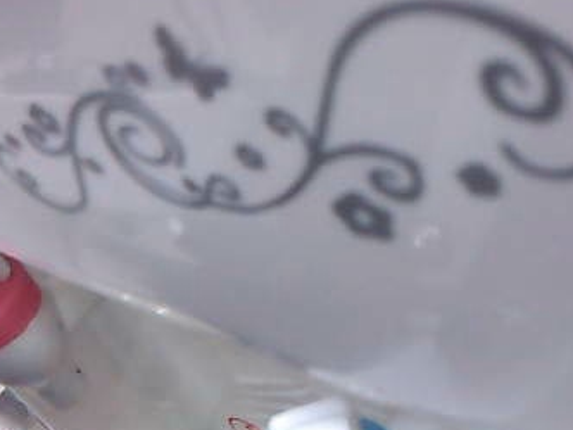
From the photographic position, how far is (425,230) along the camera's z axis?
2.71 inches

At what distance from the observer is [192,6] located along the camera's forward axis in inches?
2.61

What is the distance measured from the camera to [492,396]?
8.2 cm

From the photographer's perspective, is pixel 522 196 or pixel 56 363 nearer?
pixel 522 196

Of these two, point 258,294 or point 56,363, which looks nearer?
point 258,294

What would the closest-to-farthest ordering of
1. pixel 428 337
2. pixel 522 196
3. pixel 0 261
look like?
1. pixel 522 196
2. pixel 428 337
3. pixel 0 261

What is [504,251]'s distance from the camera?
6.5cm

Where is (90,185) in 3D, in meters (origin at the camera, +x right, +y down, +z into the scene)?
(-0.024, -0.003, 0.101)

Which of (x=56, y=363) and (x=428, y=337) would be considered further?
(x=56, y=363)

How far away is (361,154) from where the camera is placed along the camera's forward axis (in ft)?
0.22

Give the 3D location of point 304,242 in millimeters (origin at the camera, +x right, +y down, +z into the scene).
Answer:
(2, 3, 82)

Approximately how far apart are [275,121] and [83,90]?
25 mm

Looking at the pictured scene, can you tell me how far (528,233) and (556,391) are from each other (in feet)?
0.07

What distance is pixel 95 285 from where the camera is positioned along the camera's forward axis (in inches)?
5.01

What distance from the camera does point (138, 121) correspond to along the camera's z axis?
0.08 meters

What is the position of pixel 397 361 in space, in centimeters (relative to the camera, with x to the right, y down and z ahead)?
(1.3, 1.7, 8.9)

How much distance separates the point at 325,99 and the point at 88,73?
30mm

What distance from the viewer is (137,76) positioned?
0.257 ft

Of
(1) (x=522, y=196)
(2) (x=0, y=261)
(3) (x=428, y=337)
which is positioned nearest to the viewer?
(1) (x=522, y=196)

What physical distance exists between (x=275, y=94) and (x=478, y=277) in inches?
0.95

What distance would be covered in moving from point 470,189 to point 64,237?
7.4 centimetres

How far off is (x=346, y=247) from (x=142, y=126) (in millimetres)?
25

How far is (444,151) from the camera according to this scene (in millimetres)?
61
